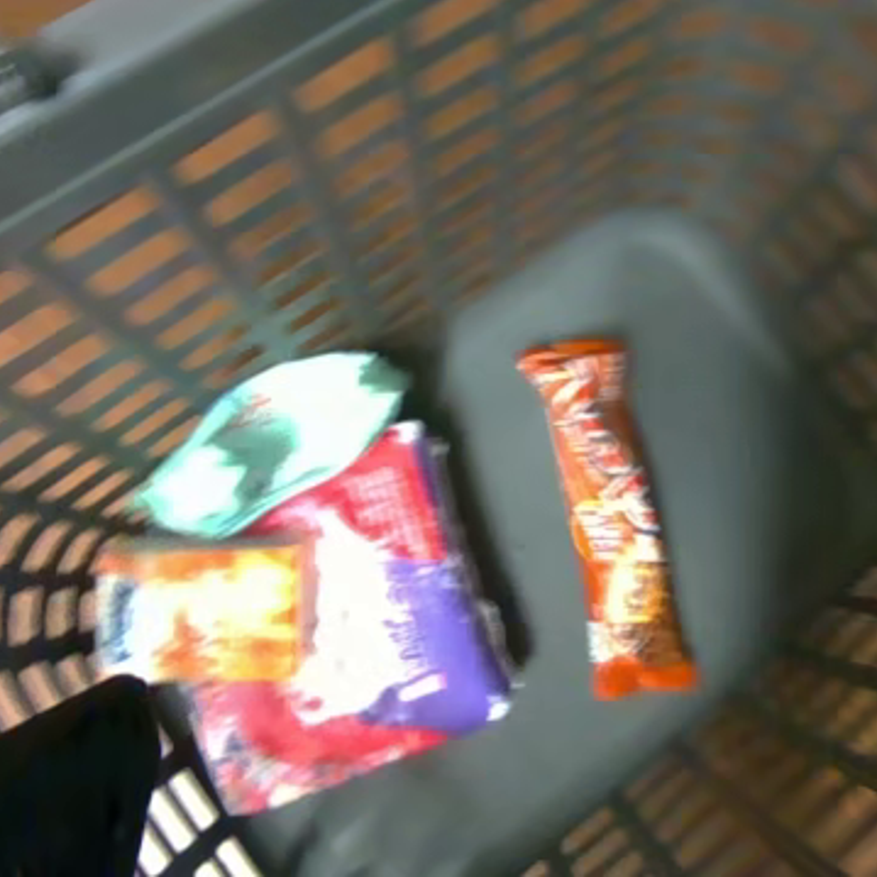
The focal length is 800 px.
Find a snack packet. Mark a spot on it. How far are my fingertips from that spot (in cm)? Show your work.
Where the fingertips would meet: pixel (523, 719), depth ≈ 9.5 cm
Snack packet: pixel (641, 660), depth ≈ 36.7 cm
Ahead = object depth - fingertip depth = 36.7 - 9.5 = 27.2 cm
Right of the fingertips ≈ 5.1 cm
Down from the fingertips ≈ 6.9 cm
Straight-line distance = √(ahead² + right² + down²) = √(27.2² + 5.1² + 6.9²) = 28.5 cm
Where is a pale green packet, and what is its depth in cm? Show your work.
Location: (294, 423)
Edge pixels: (148, 510), (391, 369)
Size in the image = √((391 - 148)² + (510 - 369)²) = 281 px
Actual size ≈ 11.4 cm
Depth = focal length · actual size / size in the image = 800 · 11.4 / 281 = 32.5 cm
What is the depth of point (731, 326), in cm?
42.8
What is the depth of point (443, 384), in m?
0.404
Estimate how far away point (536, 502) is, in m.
0.399
